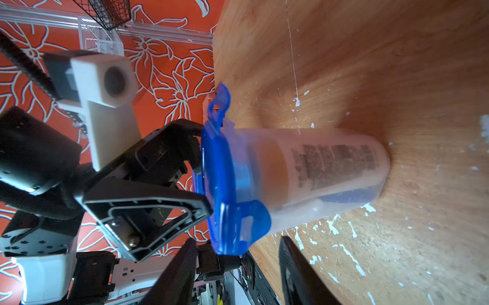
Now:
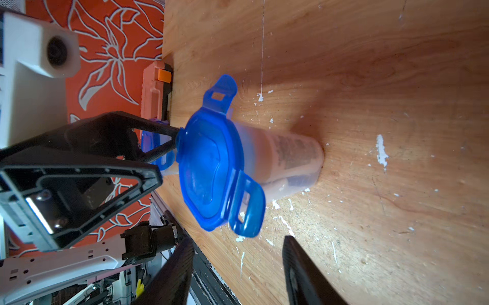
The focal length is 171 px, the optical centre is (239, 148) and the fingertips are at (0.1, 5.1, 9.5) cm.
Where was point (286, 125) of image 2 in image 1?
[329, 128]
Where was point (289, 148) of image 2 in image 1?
[321, 161]
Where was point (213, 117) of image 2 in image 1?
[211, 137]
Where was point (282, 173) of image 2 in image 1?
[310, 195]
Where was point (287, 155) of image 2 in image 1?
[315, 171]
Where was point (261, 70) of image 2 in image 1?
[293, 72]
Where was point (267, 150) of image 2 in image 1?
[280, 168]
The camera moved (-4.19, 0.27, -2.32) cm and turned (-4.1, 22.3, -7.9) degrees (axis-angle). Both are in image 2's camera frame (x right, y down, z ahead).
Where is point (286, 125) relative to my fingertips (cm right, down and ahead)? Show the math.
Same point in image 1: (329, 128)
Lens distortion: small
Without the rotation = (329, 128) rotated by (4.1, -22.3, 7.9) degrees = (258, 125)
Parallax in x = 258 - 286 = -28 px
Pixels from centre = 258 - 239 = 19 px
Depth = (focal length × move right - pixels from centre × move ahead) / parallax = (171 × (-4.19) - 19 × (-2.32)) / (-28) = (-716.49 - (-44.08)) / (-28) = -672.41 / (-28) = 24.0 cm
Right of the camera ≈ 6.6 cm
Down from the camera ≈ -3.0 cm
From the fingertips = (right, down, depth) - fingertips = (6.6, -3.0, 24.0) - (0.1, 5.1, 9.5) = (6.5, -8.1, 14.5) cm
Between the fingers? no
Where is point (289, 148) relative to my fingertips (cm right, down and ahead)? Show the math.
Same point in image 1: (321, 161)
Lens distortion: small
Without the rotation = (321, 161) rotated by (4.1, -22.3, 7.9) degrees = (247, 154)
Parallax in x = 247 - 289 = -42 px
Pixels from centre = 247 - 239 = 8 px
Depth = (focal length × move right - pixels from centre × move ahead) / parallax = (171 × (-4.19) - 8 × (-2.32)) / (-42) = (-716.49 - (-18.56)) / (-42) = -697.93 / (-42) = 16.6 cm
Right of the camera = (x - centre x) × depth / focal length = (289 - 239) × 16.6 / 171 = 4.9 cm
Down from the camera = (y - centre y) × depth / focal length = (148 - 148) × 16.6 / 171 = 0.0 cm
From the fingertips = (right, down, depth) - fingertips = (4.9, 0.0, 16.6) - (0.1, 5.1, 9.5) = (4.8, -5.1, 7.1) cm
Between the fingers? no
